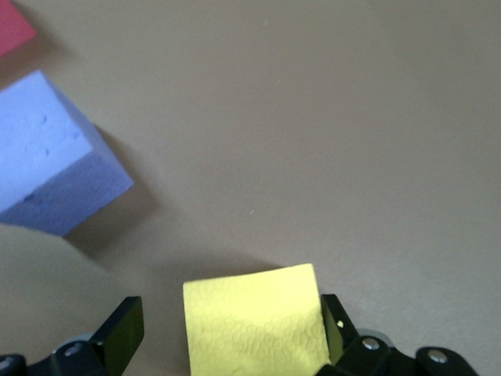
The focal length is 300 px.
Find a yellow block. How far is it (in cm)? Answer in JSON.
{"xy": [254, 324], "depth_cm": 12.8}
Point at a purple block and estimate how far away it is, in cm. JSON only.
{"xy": [61, 174], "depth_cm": 15.1}
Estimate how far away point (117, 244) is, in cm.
19.9
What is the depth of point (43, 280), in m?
0.192
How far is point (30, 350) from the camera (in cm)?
18.0
